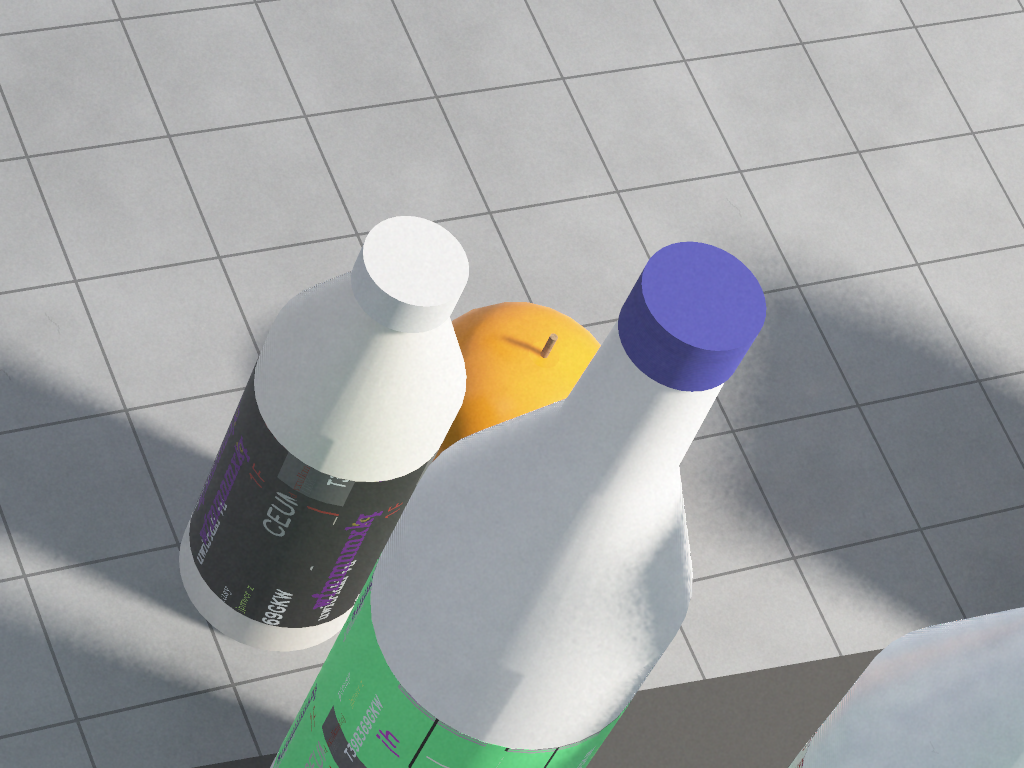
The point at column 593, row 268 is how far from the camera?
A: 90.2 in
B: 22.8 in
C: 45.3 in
C
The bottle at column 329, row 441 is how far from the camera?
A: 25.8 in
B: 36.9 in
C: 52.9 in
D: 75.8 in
B
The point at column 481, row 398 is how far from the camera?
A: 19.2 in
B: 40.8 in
B
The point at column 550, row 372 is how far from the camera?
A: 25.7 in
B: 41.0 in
B
